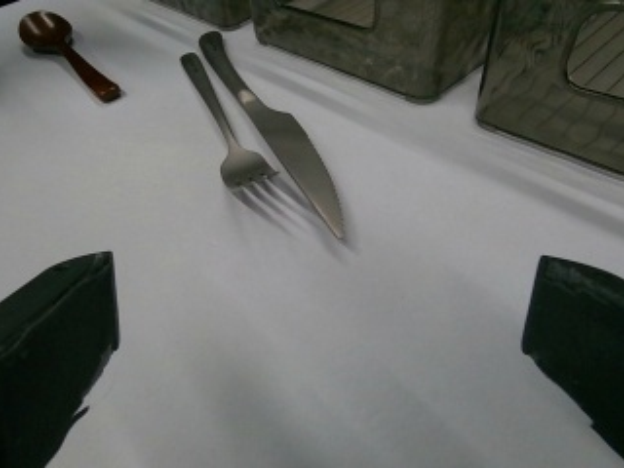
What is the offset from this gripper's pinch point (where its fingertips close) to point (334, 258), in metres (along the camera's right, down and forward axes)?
(0.009, 0.003, 0.053)

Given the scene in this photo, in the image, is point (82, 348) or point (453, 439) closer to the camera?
point (82, 348)

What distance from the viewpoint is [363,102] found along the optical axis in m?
0.234

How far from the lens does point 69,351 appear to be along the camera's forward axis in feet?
0.203

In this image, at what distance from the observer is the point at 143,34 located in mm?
342

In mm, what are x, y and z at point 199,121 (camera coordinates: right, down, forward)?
(-65, -65, 241)

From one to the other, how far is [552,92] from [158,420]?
0.192m

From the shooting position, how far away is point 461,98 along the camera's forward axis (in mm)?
225

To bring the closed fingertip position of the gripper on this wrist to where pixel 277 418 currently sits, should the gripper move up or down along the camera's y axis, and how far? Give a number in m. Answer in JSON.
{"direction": "down", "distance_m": 0.049}

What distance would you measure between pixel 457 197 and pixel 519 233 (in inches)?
1.08

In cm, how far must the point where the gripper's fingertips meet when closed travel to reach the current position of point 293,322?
4.4

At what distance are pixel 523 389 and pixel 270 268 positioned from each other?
9.2 cm

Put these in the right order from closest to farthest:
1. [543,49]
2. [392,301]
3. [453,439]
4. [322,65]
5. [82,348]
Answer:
[82,348] < [453,439] < [392,301] < [543,49] < [322,65]

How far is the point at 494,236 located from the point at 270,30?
8.15 inches

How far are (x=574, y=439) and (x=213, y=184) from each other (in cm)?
16.5

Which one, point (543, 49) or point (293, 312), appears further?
point (543, 49)

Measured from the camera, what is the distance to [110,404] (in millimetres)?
135

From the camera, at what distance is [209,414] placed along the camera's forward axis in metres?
0.130

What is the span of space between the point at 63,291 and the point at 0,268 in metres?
0.160

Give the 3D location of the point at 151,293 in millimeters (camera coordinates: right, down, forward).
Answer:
(-64, 24, 163)

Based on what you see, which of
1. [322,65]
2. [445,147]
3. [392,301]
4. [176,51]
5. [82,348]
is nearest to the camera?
[82,348]

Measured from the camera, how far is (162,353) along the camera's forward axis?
0.145 meters

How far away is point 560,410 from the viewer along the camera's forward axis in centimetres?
12.1

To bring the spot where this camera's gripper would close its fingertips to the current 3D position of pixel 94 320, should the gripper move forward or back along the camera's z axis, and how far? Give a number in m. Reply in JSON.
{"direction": "back", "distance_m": 0.044}

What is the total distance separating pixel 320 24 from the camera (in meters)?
0.245

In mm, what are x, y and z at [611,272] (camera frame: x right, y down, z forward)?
(99, 13, 149)

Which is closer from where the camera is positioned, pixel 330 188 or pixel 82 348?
pixel 82 348
